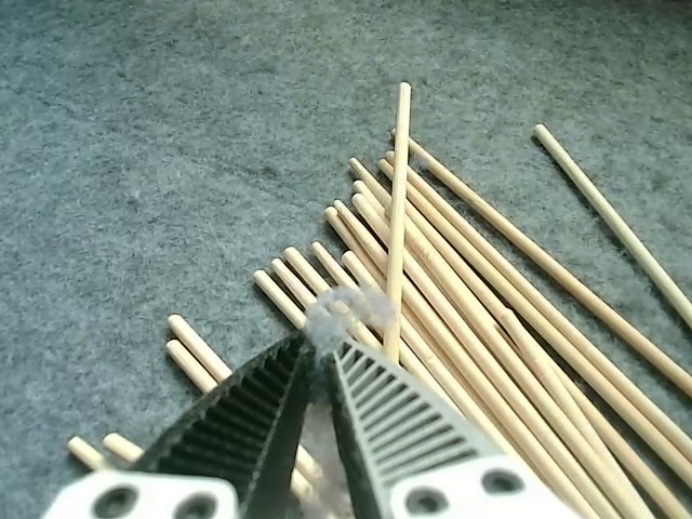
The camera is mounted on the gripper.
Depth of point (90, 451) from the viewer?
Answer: Its depth is about 160 millimetres.
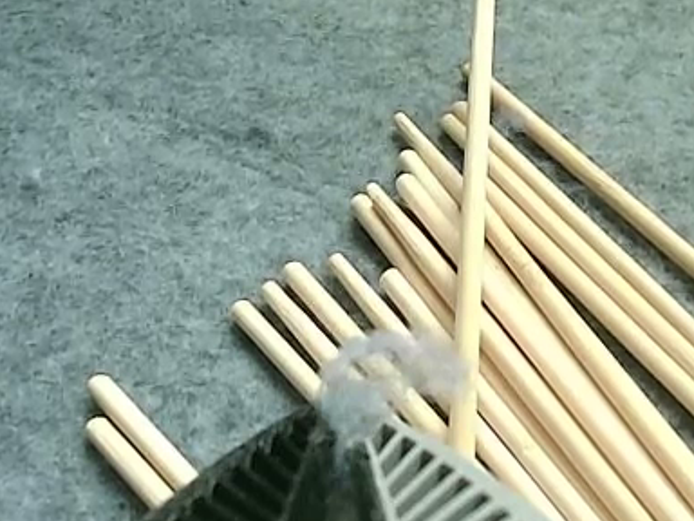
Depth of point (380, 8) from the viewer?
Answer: Its depth is about 249 millimetres.
